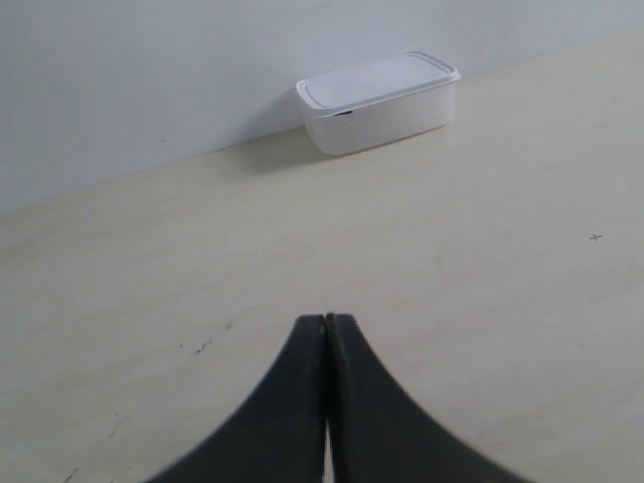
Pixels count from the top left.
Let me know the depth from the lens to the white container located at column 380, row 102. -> 55.6 cm.
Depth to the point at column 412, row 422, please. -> 7.3 cm.
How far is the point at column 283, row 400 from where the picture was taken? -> 7.9 cm.
